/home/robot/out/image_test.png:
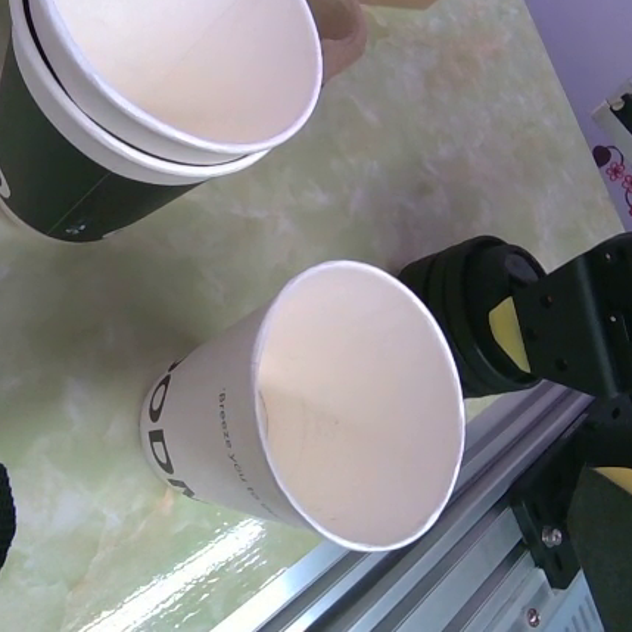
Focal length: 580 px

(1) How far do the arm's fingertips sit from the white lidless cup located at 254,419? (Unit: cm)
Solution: 6.0
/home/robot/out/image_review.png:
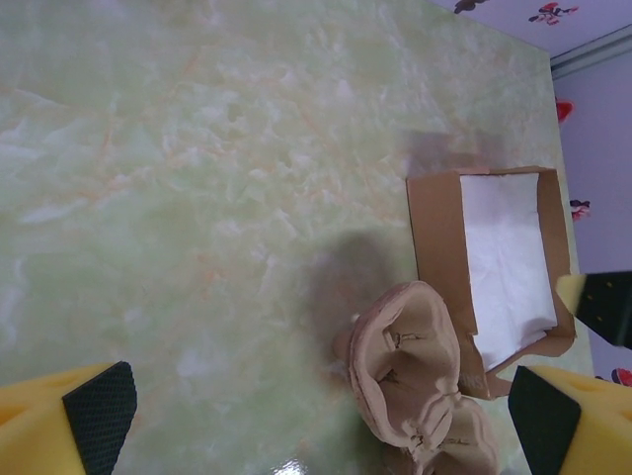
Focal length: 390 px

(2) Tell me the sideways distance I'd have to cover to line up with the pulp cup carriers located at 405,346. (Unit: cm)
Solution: right: 7.2
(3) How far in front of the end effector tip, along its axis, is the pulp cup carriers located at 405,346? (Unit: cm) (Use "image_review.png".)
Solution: 17.6
